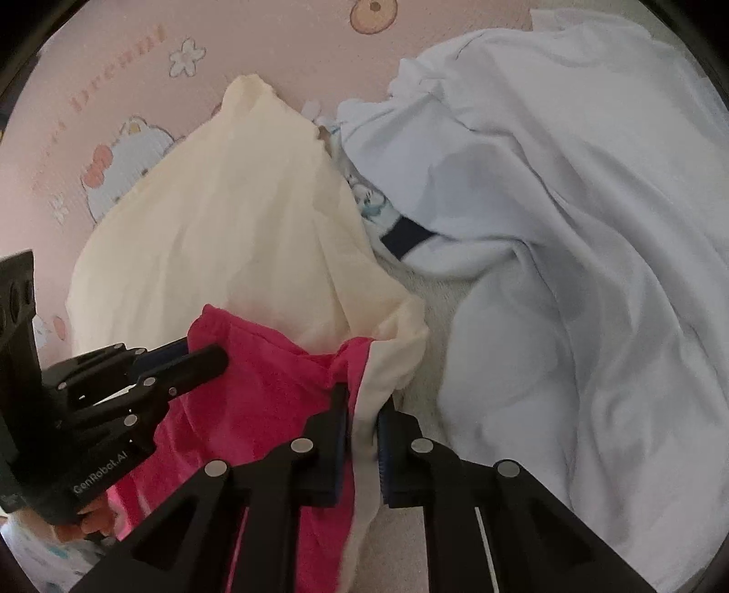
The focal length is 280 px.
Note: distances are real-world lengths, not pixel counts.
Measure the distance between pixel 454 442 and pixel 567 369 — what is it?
6.4 cm

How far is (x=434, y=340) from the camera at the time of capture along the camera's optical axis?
0.455 feet

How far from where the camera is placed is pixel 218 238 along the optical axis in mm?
205

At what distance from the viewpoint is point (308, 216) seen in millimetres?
174

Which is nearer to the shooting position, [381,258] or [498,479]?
[498,479]

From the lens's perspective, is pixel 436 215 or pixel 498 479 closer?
pixel 498 479

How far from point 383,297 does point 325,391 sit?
53mm

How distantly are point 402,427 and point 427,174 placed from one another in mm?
139

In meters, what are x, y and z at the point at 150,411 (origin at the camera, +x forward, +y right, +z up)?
(0.102, -0.104, -0.050)

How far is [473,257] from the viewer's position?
0.131m

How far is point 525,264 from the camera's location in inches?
4.60

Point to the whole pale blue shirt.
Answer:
[569,227]

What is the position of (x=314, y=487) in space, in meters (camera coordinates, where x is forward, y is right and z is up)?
(0.062, -0.013, -0.046)

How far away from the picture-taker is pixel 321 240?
6.39 inches

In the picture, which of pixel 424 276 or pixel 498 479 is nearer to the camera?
pixel 498 479

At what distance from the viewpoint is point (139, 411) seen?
0.319ft

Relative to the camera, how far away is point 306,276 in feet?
0.541

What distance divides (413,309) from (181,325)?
188mm
